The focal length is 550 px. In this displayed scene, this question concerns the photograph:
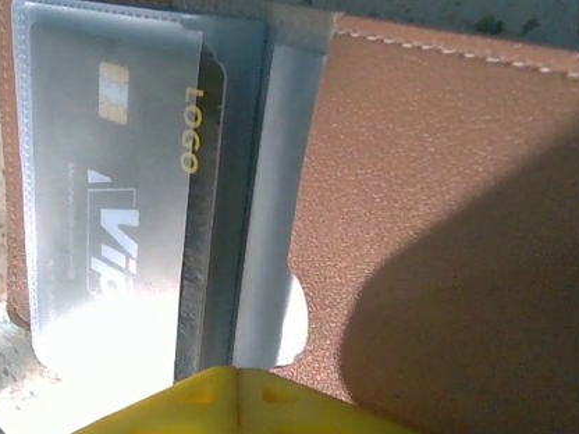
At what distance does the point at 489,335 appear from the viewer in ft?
0.245

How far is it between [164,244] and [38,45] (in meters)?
0.051

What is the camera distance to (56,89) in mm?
109

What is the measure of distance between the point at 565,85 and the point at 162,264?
7.3 cm

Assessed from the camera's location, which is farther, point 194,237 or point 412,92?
point 194,237

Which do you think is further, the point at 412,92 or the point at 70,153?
the point at 70,153

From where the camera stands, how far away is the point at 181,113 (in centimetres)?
9.2

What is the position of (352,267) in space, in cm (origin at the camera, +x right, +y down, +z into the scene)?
(0.9, 0.7, 8.2)

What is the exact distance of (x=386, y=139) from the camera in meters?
0.077

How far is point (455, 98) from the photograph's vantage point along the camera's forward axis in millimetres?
73

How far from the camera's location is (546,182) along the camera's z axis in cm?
7.0

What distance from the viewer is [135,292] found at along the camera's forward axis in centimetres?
11.2

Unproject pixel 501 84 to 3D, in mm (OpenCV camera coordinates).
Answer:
(27, -17, 72)

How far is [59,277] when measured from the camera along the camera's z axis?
0.127m

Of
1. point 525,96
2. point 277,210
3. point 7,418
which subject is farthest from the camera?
point 7,418

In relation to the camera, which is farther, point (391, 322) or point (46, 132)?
point (46, 132)

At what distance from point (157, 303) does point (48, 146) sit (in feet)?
0.142

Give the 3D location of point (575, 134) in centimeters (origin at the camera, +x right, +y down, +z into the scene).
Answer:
(3.4, -1.0, 6.9)

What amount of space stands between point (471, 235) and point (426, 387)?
23 millimetres

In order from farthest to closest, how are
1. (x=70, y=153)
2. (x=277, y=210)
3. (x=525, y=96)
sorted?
(x=70, y=153) → (x=277, y=210) → (x=525, y=96)

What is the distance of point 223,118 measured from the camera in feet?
0.291

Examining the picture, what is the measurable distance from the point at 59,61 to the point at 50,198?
3.2cm

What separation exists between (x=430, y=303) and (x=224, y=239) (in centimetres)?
3.8
